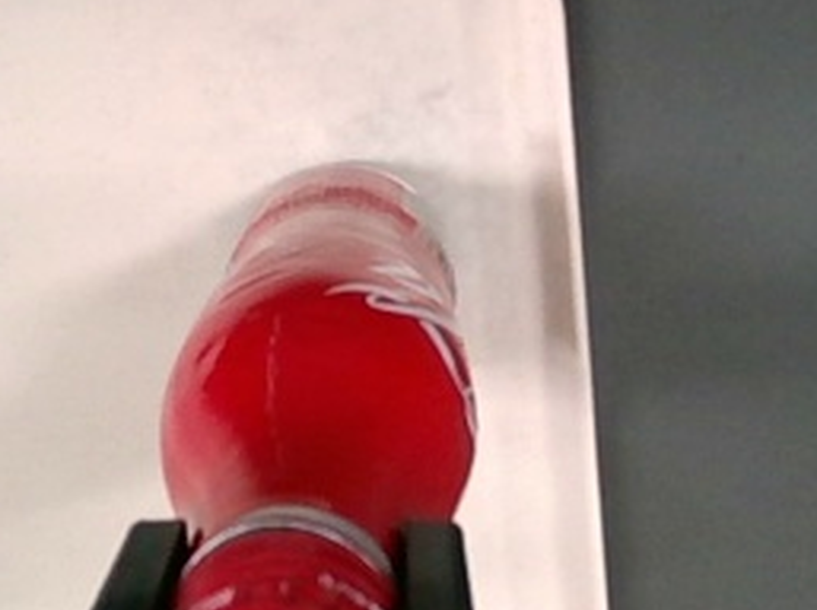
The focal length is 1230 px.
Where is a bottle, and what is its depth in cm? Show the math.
Position in the image: (322, 395)
Edges: (171, 492), (457, 499)
Apparent size = sqrt((457 - 171)^2 + (499 - 492)^2) = 286 px
Actual size ≈ 3.9 cm
Distance from the camera = focal length * actual size / apparent size = 1230 * 3.9 / 286 = 16.8 cm
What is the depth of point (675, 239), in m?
0.30
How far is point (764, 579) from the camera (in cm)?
31.9
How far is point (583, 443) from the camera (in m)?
0.31
